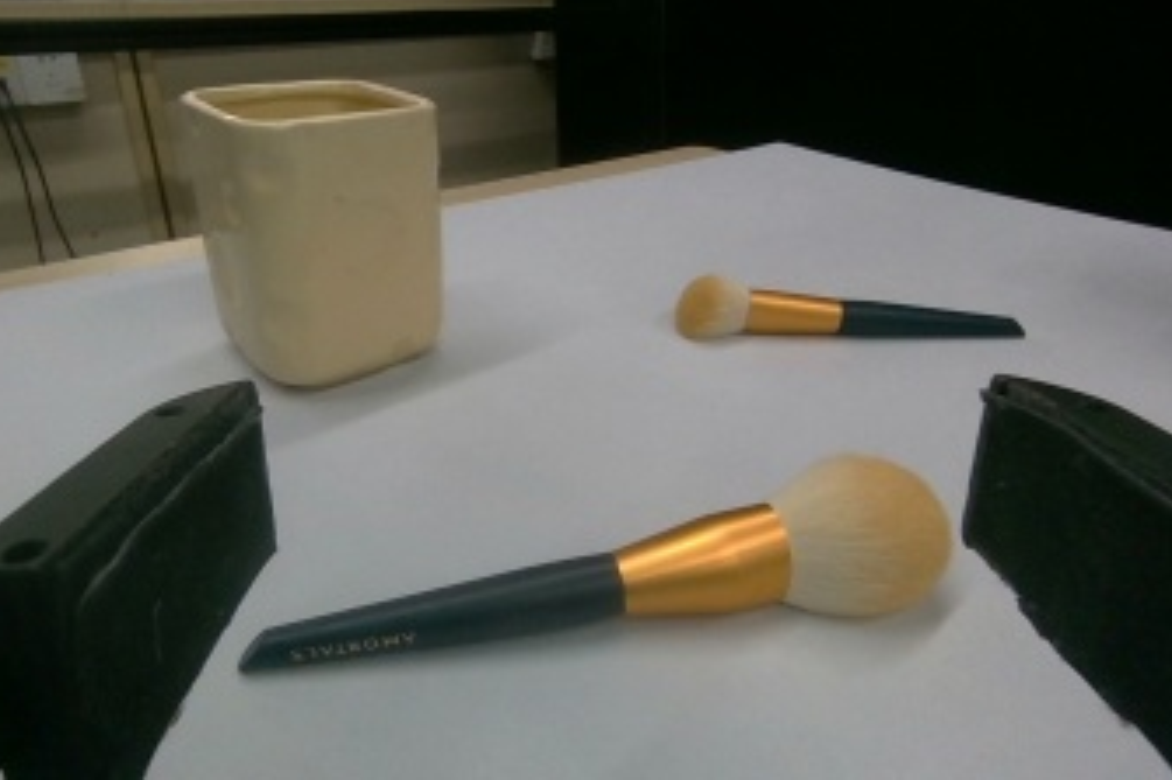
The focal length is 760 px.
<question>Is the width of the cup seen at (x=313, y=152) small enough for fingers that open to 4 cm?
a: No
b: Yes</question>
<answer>a</answer>
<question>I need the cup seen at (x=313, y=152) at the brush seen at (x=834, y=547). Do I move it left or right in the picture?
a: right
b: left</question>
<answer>a</answer>
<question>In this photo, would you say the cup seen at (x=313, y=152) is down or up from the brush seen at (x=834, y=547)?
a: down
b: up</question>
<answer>b</answer>
